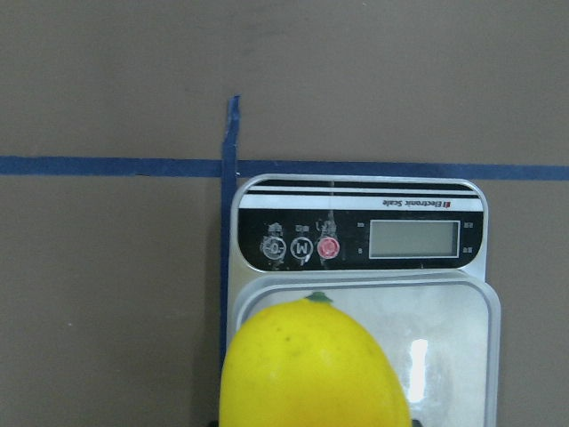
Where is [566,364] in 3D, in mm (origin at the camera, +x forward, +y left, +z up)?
(280, -192, -101)

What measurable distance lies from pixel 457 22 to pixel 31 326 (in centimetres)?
29.5

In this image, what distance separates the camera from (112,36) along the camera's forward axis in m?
0.213

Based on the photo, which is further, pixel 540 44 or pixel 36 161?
pixel 540 44

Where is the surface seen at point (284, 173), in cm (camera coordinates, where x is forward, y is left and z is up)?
(23.4, 0.0, 2.4)

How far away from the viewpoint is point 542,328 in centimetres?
27.5

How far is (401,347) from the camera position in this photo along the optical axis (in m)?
0.223

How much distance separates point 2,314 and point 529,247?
1.019ft

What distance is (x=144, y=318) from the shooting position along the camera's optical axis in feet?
0.734

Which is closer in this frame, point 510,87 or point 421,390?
point 421,390

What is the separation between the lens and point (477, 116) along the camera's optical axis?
0.256 meters

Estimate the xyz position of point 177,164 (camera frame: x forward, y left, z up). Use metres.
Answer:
(0.223, 0.058, 0.028)

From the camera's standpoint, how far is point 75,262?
8.48 inches

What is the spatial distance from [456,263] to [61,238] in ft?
0.712

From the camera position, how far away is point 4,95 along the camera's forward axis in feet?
0.671

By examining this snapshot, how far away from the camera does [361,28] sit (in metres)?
0.238

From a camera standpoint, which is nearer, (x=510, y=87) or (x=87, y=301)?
(x=87, y=301)

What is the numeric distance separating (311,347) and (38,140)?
170mm

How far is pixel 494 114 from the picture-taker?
25.8 cm

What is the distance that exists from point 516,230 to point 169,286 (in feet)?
0.715

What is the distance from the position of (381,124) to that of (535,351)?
0.184m
